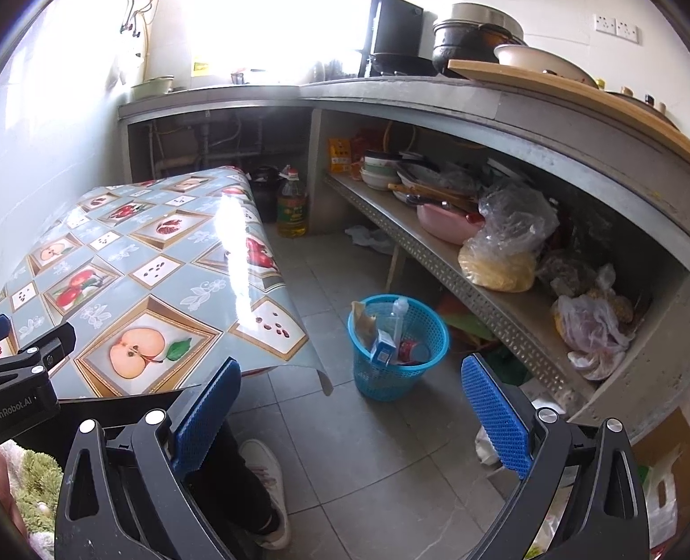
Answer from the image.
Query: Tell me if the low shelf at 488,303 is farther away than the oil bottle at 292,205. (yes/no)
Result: No.
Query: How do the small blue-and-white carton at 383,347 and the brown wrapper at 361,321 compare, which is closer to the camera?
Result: The small blue-and-white carton.
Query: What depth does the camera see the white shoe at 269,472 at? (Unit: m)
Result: Roughly 0.461 metres.
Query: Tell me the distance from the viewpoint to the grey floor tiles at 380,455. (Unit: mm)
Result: Roughly 576 millimetres.
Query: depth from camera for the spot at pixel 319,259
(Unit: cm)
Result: Roughly 124.7 centimetres.
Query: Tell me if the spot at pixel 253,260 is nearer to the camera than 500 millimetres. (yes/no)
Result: Yes.
